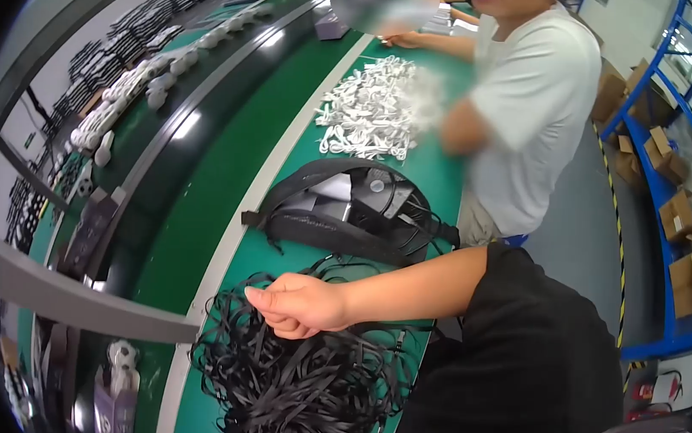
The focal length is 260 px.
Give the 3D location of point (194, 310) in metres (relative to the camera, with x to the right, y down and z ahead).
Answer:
(-0.267, 0.161, 0.380)

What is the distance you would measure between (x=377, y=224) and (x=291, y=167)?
0.675ft

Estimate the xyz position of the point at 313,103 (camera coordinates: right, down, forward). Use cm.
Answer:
(-8.0, -26.5, 57.3)

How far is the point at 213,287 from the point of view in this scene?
0.397 meters

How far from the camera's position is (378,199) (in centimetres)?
38.7

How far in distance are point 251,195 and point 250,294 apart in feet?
0.875

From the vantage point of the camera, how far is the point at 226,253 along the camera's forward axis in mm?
426

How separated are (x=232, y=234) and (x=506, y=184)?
0.590 meters

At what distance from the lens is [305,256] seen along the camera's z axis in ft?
1.355

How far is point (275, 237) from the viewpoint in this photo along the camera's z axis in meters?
0.416

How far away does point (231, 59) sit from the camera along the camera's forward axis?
72.5cm

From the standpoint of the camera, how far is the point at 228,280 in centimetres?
39.8

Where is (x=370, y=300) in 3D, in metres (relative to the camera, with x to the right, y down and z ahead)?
(0.027, 0.095, 0.286)

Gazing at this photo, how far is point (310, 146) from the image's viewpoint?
516 mm

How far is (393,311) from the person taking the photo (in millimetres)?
295
